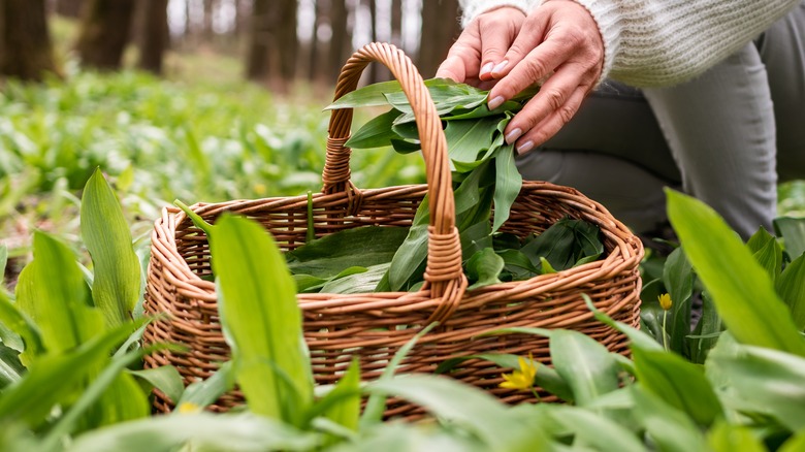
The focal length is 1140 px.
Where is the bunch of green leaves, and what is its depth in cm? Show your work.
Pixel: (471, 188)
Edge pixels: (382, 83), (539, 272)
Size in pixels = √((539 − 382)² + (272 − 83)²) = 246 px
Real size ≈ 22.0 cm
Distance = focal length × real size ÷ size in pixels = 1140 × 22.0 ÷ 246 = 102.0 cm
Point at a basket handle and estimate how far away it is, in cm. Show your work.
Pixel: (436, 168)
Edge pixels: (361, 49), (458, 302)
Size in pixels = √((458 − 361)² + (302 − 49)²) = 271 px
Real size ≈ 20.5 cm
Distance = focal length × real size ÷ size in pixels = 1140 × 20.5 ÷ 271 = 86.2 cm
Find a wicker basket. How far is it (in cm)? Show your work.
Pixel: (396, 312)
Edge pixels: (149, 275), (636, 266)
Size in pixels = √((636 − 149)² + (275 − 266)²) = 487 px
Real size ≈ 37.7 cm
Distance = focal length × real size ÷ size in pixels = 1140 × 37.7 ÷ 487 = 88.3 cm
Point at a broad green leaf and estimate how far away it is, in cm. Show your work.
Pixel: (261, 320)
Edge pixels: (234, 217), (290, 423)
Size in pixels = √((290 − 234)² + (423 − 217)²) = 213 px
Real size ≈ 14.7 cm
Distance = focal length × real size ÷ size in pixels = 1140 × 14.7 ÷ 213 = 78.7 cm
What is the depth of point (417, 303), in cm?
84.4
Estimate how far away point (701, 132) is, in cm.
141.5
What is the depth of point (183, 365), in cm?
89.2
